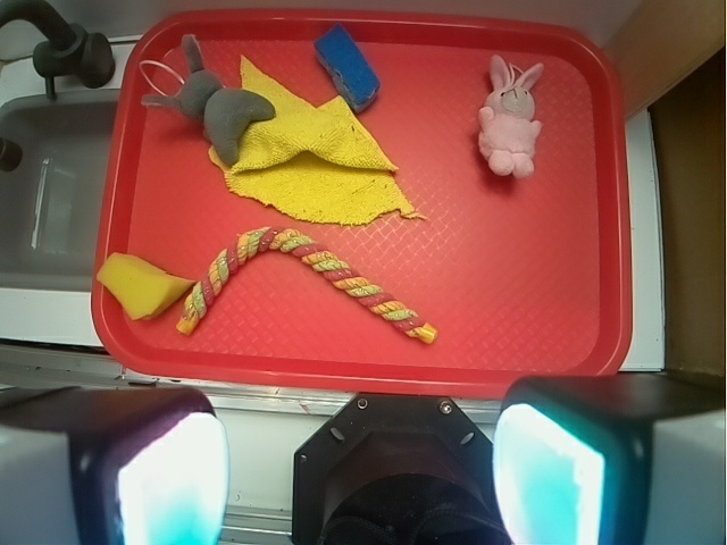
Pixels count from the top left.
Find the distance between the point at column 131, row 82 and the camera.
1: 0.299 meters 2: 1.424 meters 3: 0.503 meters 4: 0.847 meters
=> 1
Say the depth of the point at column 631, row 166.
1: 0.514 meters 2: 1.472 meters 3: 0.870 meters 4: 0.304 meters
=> 4
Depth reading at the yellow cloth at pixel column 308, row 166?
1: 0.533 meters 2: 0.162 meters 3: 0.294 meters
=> 3
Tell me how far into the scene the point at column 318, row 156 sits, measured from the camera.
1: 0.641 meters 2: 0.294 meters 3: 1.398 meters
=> 2
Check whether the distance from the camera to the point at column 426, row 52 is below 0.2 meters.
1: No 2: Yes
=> 1
